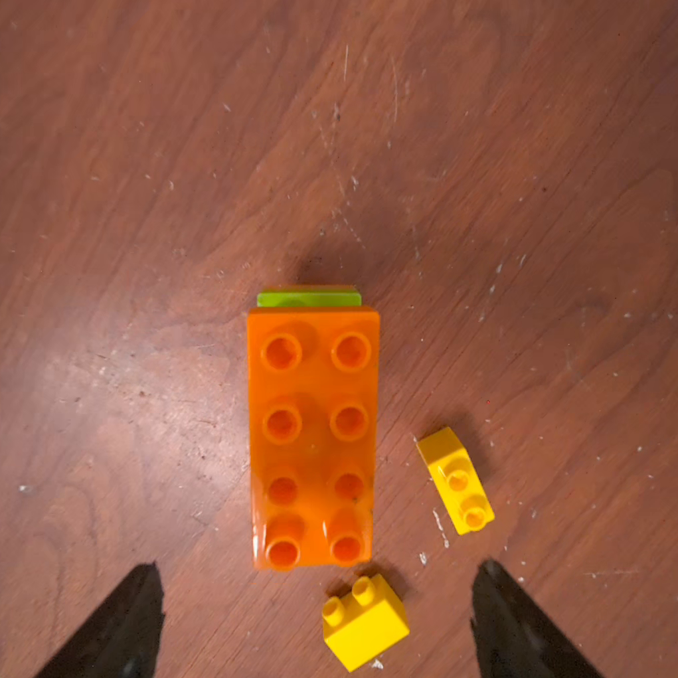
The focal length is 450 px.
(1) Advance the TCP 12 centimetres along its approach direction: would it remain short of the yellow brick seen at 454,475? Reply YES or NO.
Solution: NO
(2) Work out how much the end effector should move sideways and vertically to point at the orange lego brick seen at 312,348. A rough figure will do. Don't use digits.
Solution: zero centimetres left; four centimetres up
(3) By how much, and which way, is the yellow brick seen at 454,475 off to the side of the gripper? A rough figure will do. Don't use digits.
Solution: five centimetres right
(4) What is the forward (approach-axis) distance from the jaw tips to the orange lego brick seen at 312,348? A rough figure will do. Don't use digits.
Solution: four centimetres
